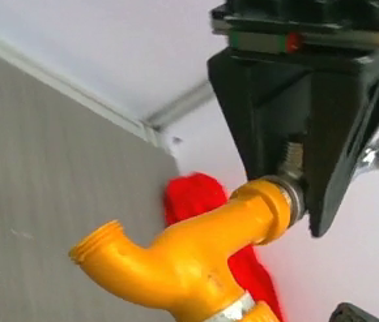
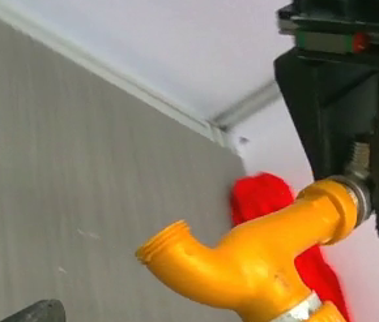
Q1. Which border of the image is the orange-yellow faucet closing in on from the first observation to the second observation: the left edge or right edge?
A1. right edge

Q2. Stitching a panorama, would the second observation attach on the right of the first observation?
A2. no

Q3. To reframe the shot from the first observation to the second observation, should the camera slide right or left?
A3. left

